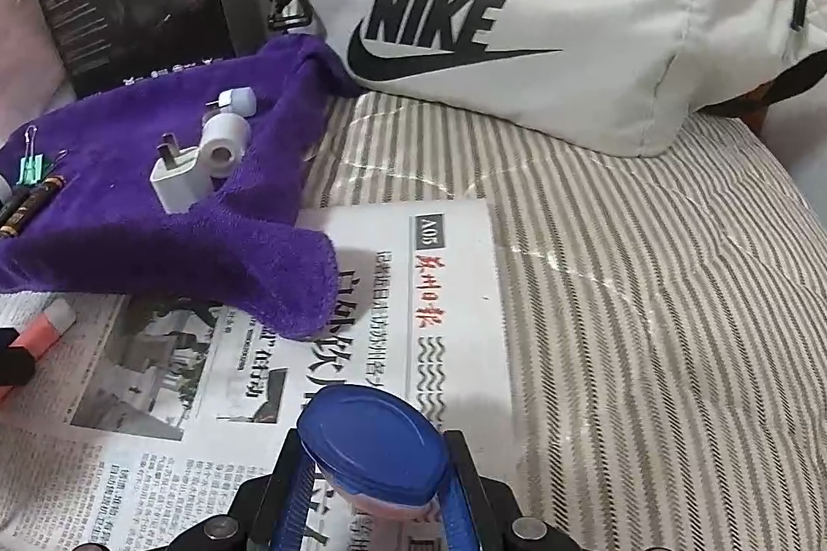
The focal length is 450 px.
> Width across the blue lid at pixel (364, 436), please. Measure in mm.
25
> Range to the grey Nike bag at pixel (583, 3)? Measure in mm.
167
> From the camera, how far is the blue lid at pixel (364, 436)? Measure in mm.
100
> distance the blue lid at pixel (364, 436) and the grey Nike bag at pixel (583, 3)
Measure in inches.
9.0
